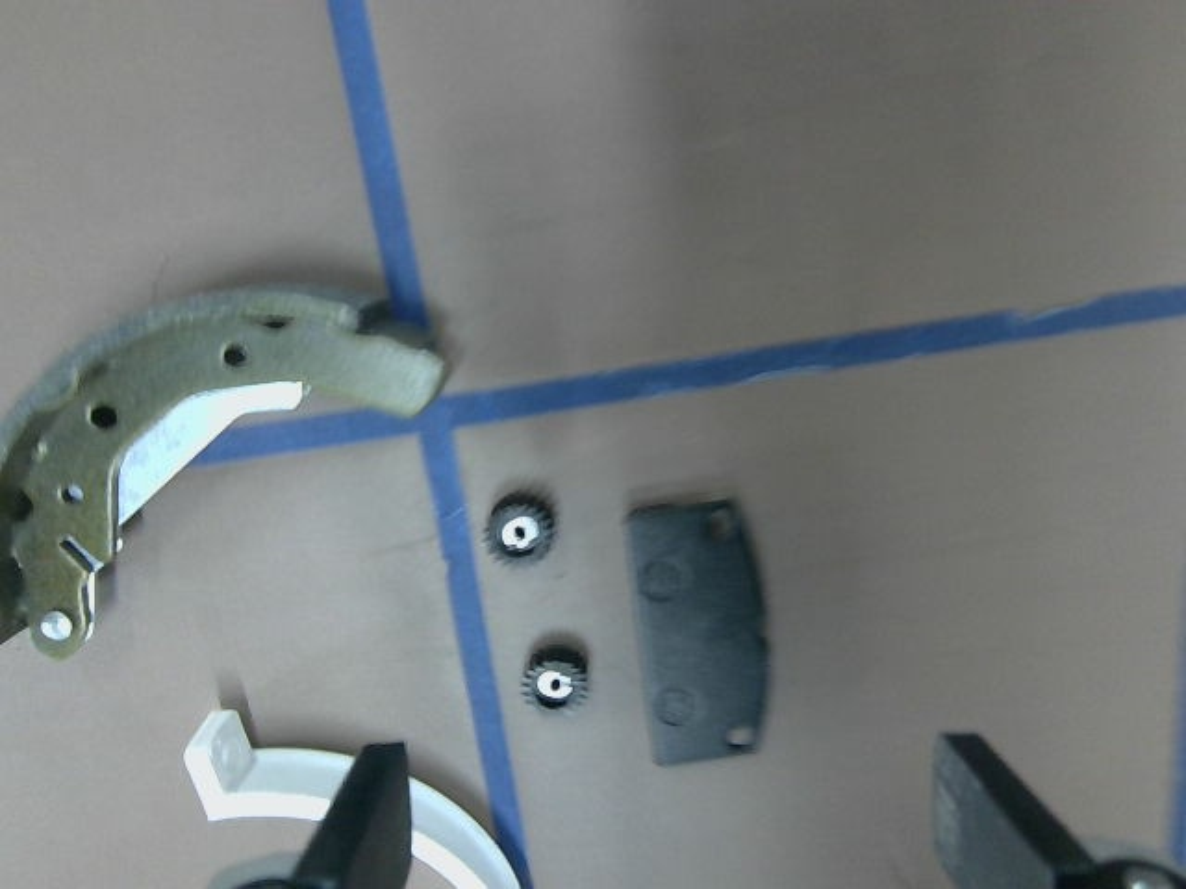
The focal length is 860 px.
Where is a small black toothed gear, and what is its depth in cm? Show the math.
Location: (521, 528)
Edges: (513, 561), (530, 493)
Apparent span = sqrt((530 - 513)^2 + (561 - 493)^2) = 70 px
Actual span ≈ 2.6 cm
Distance from the camera = focal length * actual span / apparent span = 860 * 2.6 / 70 = 31.9 cm
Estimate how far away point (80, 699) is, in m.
0.314
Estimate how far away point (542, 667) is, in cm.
31.0
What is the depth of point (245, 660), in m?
0.313
